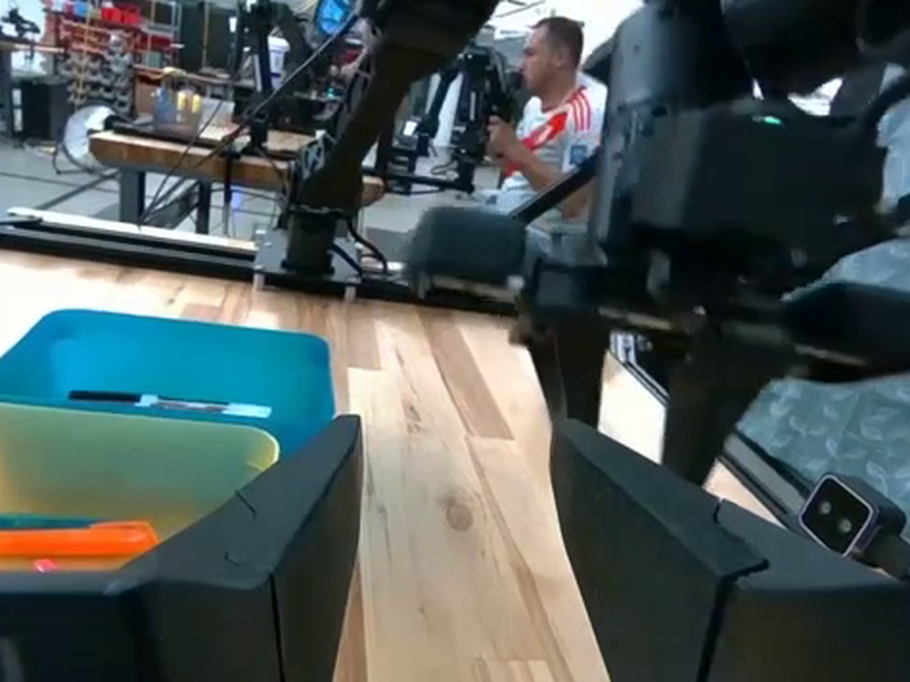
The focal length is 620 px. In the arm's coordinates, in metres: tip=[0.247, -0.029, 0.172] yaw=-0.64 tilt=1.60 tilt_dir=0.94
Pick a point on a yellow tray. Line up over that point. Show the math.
Yellow tray: at (23, 470)
Spot straight below the gripper: below the image
Gap right in the image: about -0.184 m
Gap up in the image: about 0.172 m
Image right, in the arm's axes = (cos(yaw), sin(yaw)) = (cos(-0.64), sin(-0.64)) = (0.802, -0.597)
Image up, in the arm's axes = (-sin(yaw), cos(yaw)) = (0.597, 0.802)
Move = gap right * image right + gap up * image up = -0.184 * (0.802, -0.597) + 0.172 * (0.597, 0.802) = (-0.045, 0.248) m
Goal = tip + move = (0.247, -0.029) + (-0.045, 0.248) = (0.202, 0.219) m
Length of the move = sqrt((-0.045)^2 + 0.248^2) = 0.252 m
Lined up before moving (within 0.02 m)? 0.252 >= 0.02, so no
